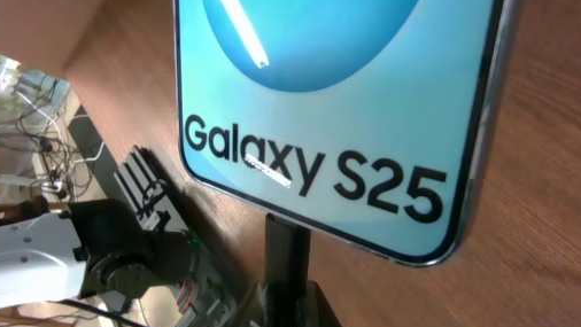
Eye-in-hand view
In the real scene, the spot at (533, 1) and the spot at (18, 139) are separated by 2.778 m, point to point.
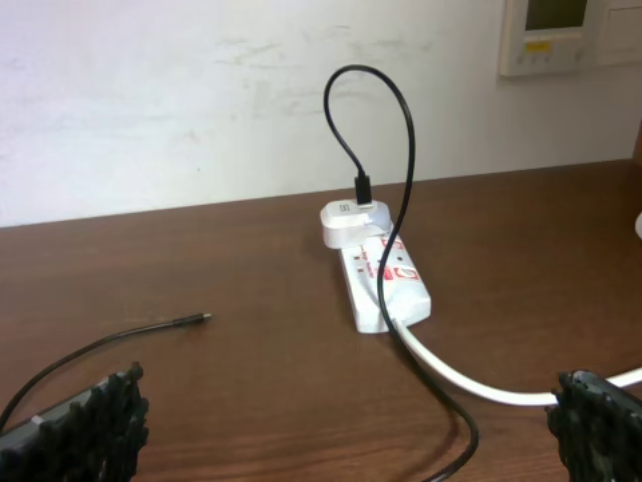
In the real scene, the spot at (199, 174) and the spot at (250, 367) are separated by 0.342 m, point to point.
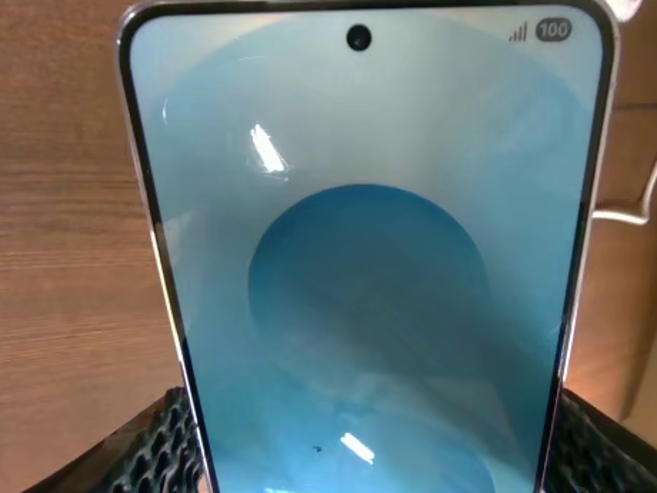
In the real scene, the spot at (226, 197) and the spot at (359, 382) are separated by 0.039 m, point to point.
